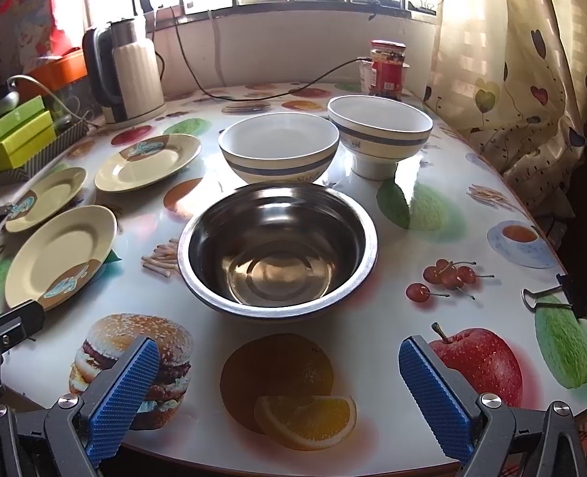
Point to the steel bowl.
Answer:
column 278, row 247
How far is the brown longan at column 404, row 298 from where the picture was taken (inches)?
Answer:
Brown longan not found
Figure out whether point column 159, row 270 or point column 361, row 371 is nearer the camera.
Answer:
point column 361, row 371
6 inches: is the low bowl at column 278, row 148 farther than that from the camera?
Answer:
Yes
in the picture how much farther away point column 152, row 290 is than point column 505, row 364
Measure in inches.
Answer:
2.3
